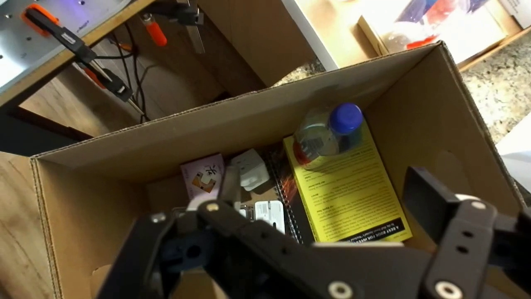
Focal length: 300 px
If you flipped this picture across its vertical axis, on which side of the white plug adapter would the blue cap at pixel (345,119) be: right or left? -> Left
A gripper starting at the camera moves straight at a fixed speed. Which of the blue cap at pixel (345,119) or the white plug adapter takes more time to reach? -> The white plug adapter
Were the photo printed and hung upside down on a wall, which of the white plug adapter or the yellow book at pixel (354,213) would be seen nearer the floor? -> The white plug adapter
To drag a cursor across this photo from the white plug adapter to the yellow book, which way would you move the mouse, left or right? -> Right
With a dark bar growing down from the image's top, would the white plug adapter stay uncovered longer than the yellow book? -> No
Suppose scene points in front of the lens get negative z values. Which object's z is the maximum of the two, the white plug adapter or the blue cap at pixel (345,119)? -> The blue cap
